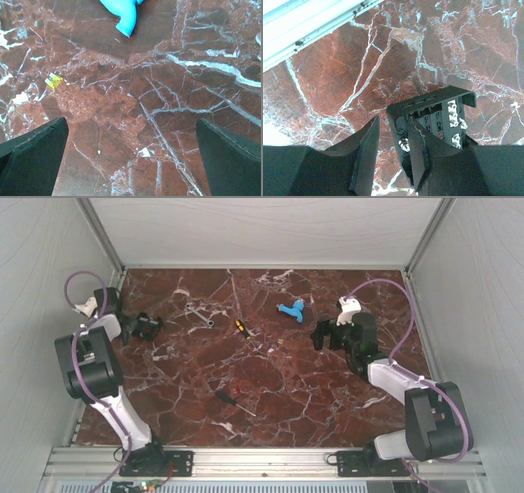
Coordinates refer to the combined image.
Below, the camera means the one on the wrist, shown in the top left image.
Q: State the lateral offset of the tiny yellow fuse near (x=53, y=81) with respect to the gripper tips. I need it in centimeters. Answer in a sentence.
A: It comes to 9.4 centimeters to the left.
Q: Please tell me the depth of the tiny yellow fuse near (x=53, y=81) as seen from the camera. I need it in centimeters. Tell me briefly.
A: Maybe 27.5 centimeters.
